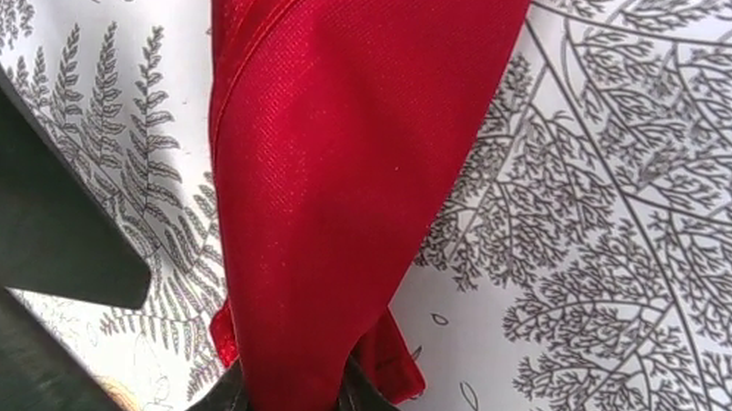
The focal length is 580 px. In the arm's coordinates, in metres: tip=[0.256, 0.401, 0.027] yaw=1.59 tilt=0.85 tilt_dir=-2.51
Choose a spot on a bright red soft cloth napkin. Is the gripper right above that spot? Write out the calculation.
Bright red soft cloth napkin: pixel (365, 41)
Spot straight below the gripper: (318, 353)
Offset right in the image ≈ 0.031 m
Offset up in the image ≈ 0.069 m
Image right, in the arm's axes = (cos(yaw), sin(yaw)) = (cos(1.59), sin(1.59)) = (-0.019, 1.000)
Image up, in the arm's axes = (-sin(yaw), cos(yaw)) = (-1.000, -0.019)
Move = offset right * image right + offset up * image up = 0.031 * (-0.019, 1.000) + 0.069 * (-1.000, -0.019) = (-0.070, 0.030) m
Goal = tip + move = (0.256, 0.401) + (-0.070, 0.030) = (0.186, 0.431) m
Distance to move = sqrt((-0.070)^2 + 0.030^2) = 0.076 m
Lined up (within 0.02 m)? 0.076 >= 0.02, so no
